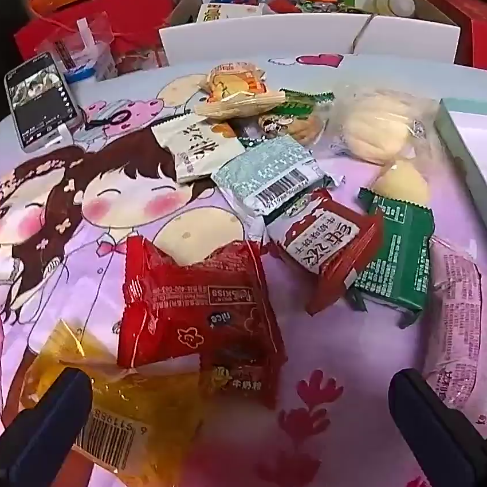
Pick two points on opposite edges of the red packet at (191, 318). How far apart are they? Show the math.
Actual size ≈ 8.0 cm
Edges: (124, 313), (277, 325)
Size in the image = sqrt((277 - 124)^2 + (325 - 313)^2) = 153 px
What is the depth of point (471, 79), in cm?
30.7
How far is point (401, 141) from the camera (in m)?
0.219
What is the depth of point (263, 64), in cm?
34.7
